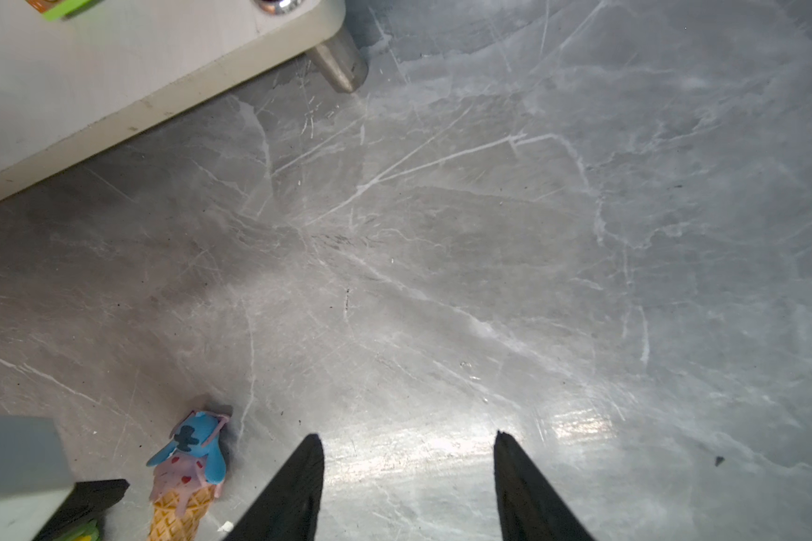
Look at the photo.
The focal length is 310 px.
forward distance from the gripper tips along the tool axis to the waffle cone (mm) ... 41
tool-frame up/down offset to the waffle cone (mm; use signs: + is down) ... 126
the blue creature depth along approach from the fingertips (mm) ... 72
